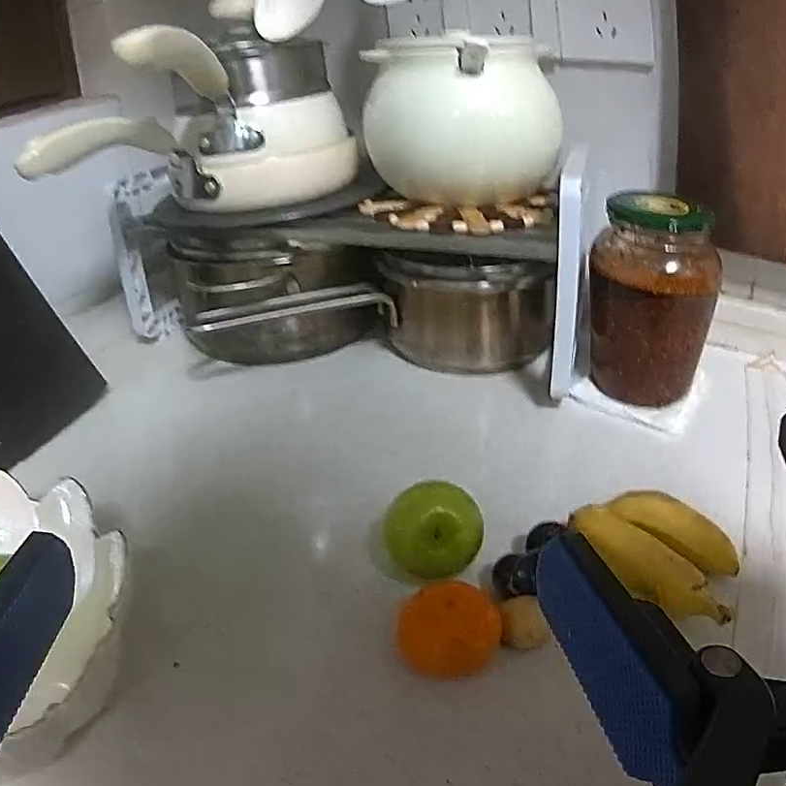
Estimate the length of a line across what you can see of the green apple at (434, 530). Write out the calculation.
Physical span ≈ 4.9 cm
Edges: (383, 530), (483, 530)
Span in the image = 483 - 383 = 100 px
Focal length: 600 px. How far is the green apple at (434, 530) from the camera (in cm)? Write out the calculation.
Distance from the camera = focal length * physical span / span in the image = 600 * 4.9 / 100 = 29.4 cm
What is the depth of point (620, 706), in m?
0.069
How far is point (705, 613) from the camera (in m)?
0.216
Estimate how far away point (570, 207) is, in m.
0.323
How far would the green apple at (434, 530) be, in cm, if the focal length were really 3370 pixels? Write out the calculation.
Distance from the camera = focal length * physical span / span in the image = 3370 * 4.9 / 100 = 165.1 cm
